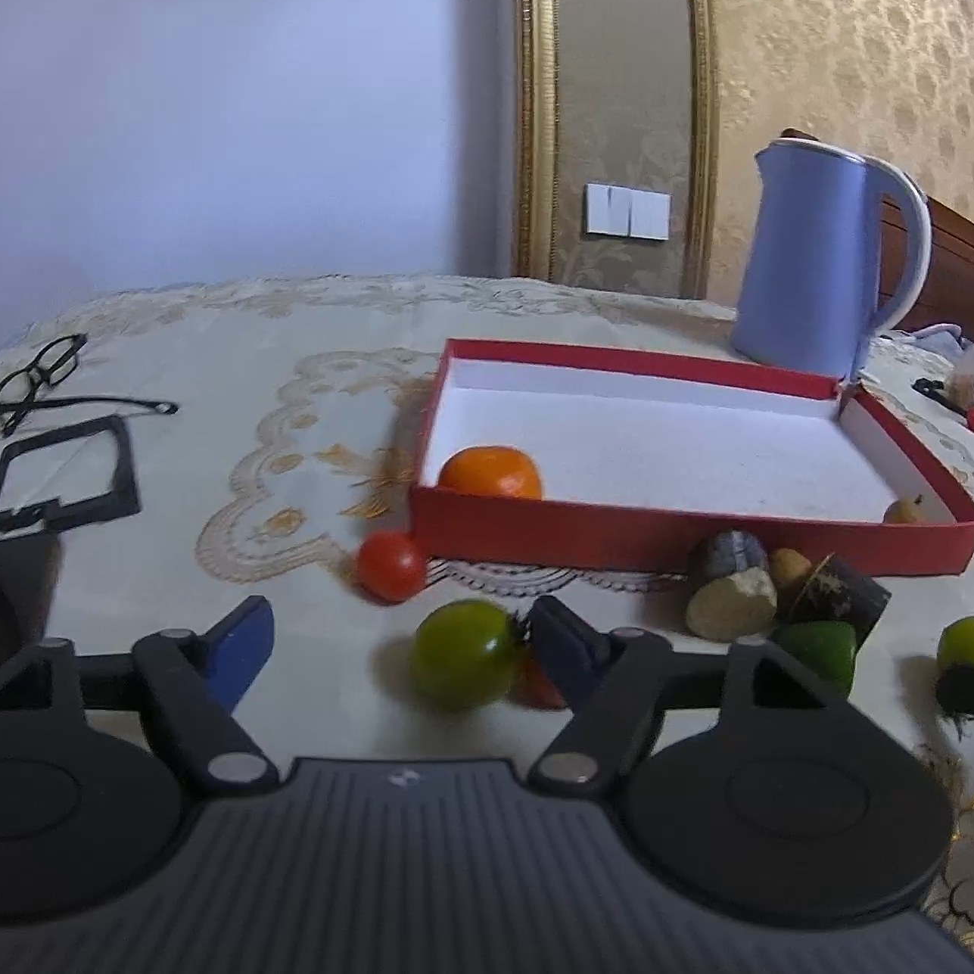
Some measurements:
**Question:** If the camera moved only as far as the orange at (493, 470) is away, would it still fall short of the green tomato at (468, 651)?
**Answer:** No.

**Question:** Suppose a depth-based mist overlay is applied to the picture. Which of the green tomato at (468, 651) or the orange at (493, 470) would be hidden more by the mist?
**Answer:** The orange.

